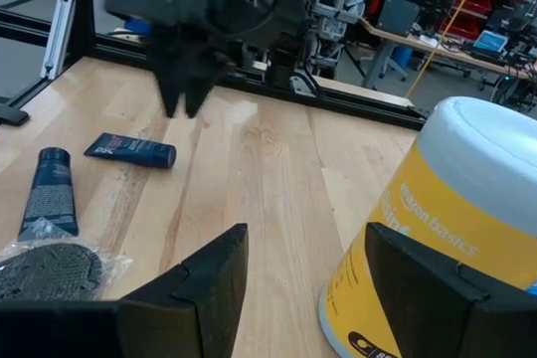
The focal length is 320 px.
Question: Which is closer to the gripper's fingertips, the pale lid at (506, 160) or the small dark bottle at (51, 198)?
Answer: pale lid

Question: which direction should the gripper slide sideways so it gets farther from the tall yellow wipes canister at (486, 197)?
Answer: left

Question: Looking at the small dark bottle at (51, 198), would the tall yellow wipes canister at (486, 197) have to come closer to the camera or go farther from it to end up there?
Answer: farther

